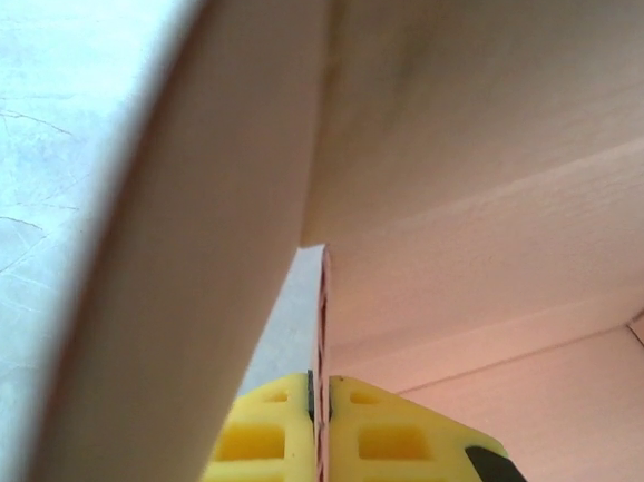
Could you estimate how far point (311, 299) is from the camera? Roughly is fine. -> Approximately 19 centimeters
Please tell me the depth of point (35, 78) as seen from the camera. Roughly is fine. -> Approximately 23 centimeters
Report the depth value at point (296, 306). Roughly is fine. -> Approximately 19 centimeters
Does point (13, 145) lie farther from the camera than point (263, 355)? Answer yes or no. -> Yes
What's the depth of point (86, 147) in this frame? Roughly is fine. -> Approximately 22 centimeters
Based on this photo, what's the distance between point (311, 299) and point (86, 147)? Roughly is fine. -> Approximately 14 centimeters
Give me the range from the camera to point (114, 91). Roughly is fine. -> Approximately 24 centimeters
